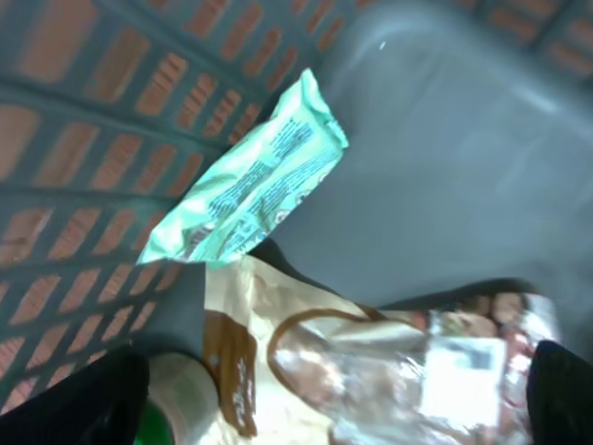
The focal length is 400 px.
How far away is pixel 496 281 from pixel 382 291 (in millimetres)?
69

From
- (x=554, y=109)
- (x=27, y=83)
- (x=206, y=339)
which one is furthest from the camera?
(x=206, y=339)

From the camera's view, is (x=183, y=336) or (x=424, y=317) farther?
(x=183, y=336)

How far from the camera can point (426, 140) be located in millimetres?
242

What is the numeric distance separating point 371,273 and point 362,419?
87 millimetres

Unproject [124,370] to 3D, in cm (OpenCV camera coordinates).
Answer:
(-3.8, 3.3, 9.2)

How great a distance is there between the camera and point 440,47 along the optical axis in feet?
0.78

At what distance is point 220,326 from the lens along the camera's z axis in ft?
0.91

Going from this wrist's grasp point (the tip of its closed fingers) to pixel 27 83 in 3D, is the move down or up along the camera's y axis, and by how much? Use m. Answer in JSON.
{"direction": "up", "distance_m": 0.073}

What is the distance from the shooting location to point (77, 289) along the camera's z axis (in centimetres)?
20.1

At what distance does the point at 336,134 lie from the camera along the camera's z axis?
22.2 cm

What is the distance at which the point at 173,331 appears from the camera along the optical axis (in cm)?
29.6

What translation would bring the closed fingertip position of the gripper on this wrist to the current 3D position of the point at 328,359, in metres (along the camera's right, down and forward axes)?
(0.012, 0.047, 0.141)

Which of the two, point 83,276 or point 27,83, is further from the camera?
point 83,276

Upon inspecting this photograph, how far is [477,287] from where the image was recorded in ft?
0.78

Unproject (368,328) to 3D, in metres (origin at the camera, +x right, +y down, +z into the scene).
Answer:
(0.043, 0.063, 0.236)

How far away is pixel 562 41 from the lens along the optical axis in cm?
18.6

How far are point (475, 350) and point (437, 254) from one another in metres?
0.06

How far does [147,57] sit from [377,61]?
0.15 meters

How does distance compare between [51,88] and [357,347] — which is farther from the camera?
[357,347]

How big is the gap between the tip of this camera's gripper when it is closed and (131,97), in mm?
116

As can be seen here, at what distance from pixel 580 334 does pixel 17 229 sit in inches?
10.94

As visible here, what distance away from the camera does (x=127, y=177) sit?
176mm

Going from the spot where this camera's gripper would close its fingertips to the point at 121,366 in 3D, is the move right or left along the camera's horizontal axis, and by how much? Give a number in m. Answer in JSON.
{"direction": "left", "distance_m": 0.045}

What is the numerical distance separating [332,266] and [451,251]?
0.08 meters

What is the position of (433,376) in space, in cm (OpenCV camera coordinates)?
(7.5, 8.4, 21.2)

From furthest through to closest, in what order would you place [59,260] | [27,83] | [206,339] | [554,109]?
[206,339]
[554,109]
[59,260]
[27,83]
